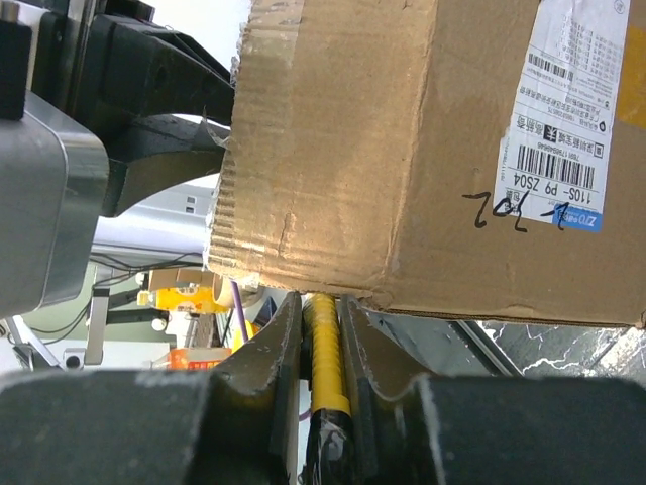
Operator: Which one's nearer, the spot at pixel <73, 182> or the spot at pixel <579, 347>?
Robot: spot at pixel <73, 182>
Operator: Camera distance of the spot at pixel <453, 69>, in cm?
Robot: 14.5
Operator: How far away does the spot at pixel <142, 314> sit from the point where this was shot, in cm?
Robot: 137.3
Operator: distance camera the spot at pixel <456, 223>
Answer in cm.
Robot: 15.2
Operator: For this image, determine the depth of the spot at pixel <165, 89>. Answer in cm.
Robot: 12.5
Operator: What distance is the spot at pixel <70, 287> from the camera at, in cm?
Robot: 8.4
